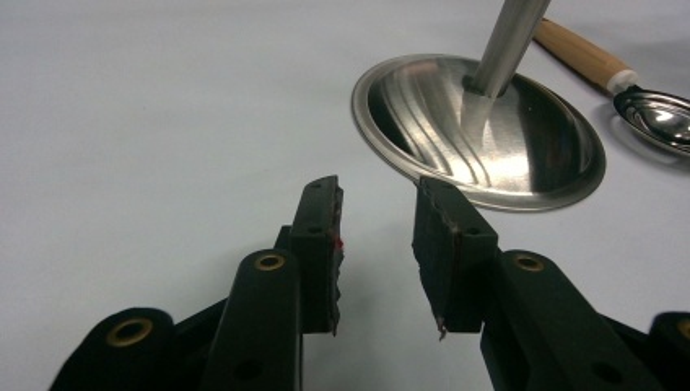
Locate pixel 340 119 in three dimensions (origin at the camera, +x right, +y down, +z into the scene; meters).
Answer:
(-0.002, -0.042, 0.195)

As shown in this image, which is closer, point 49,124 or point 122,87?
point 49,124

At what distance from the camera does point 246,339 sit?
5.1 cm

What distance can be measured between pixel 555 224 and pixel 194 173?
16.5cm

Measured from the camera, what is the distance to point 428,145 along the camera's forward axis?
0.182m

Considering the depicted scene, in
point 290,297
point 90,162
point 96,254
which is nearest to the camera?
point 290,297

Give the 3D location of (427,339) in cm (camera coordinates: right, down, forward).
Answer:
(2.8, 4.8, 11.8)

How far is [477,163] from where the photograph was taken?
177 mm

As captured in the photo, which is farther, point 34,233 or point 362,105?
point 362,105

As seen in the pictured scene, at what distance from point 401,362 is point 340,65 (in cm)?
18.7

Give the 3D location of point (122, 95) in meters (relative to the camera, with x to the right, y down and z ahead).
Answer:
(-0.120, -0.054, 0.189)

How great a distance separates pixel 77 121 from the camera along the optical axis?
0.171m

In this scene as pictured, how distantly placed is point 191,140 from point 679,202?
0.813 feet

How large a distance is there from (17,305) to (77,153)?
7.2 centimetres

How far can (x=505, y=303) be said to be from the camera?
0.065m

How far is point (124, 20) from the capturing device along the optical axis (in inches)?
9.68

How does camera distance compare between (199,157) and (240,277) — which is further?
(199,157)

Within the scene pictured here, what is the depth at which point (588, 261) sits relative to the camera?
0.148 m

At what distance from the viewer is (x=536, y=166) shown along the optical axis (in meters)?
0.181

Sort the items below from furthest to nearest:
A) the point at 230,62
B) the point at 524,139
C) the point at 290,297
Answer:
1. the point at 230,62
2. the point at 524,139
3. the point at 290,297

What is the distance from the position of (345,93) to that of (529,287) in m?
0.172

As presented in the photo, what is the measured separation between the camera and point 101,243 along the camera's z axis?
5.08 inches

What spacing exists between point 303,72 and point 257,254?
17.7 centimetres
